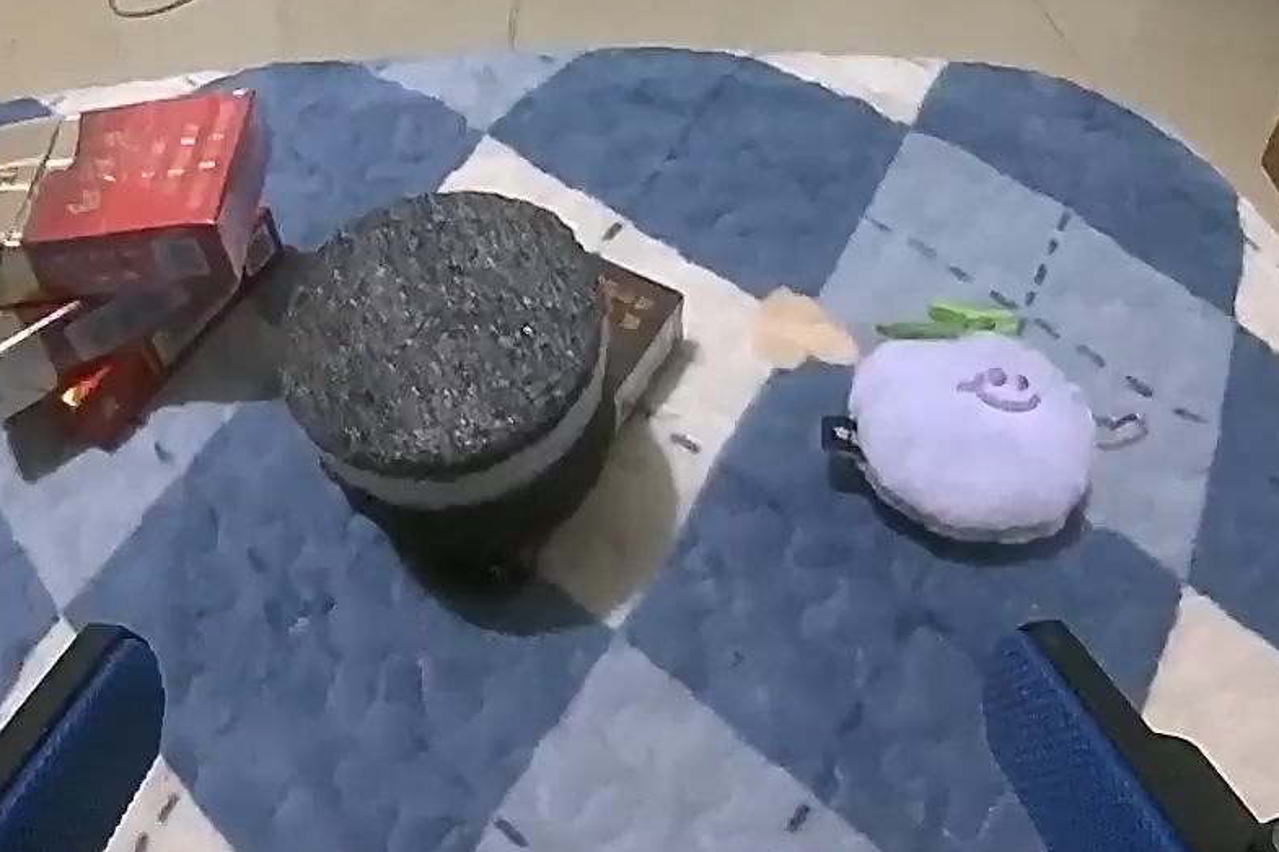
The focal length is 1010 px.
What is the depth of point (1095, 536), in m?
0.244
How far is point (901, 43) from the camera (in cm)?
133.8
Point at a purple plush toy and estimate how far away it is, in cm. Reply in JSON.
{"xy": [975, 435], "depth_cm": 23.3}
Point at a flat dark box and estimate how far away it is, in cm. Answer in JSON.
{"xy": [641, 321], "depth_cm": 27.2}
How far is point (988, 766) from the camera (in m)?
0.211
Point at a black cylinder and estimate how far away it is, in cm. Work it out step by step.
Pixel: (453, 370)
Opposite edges: (286, 395), (603, 375)
Apparent size = √((603 − 286)² + (395 − 375)²) = 318 px
True size ≈ 6.7 cm
Depth = focal length × true size / apparent size = 1010 × 6.7 / 318 = 21.3 cm
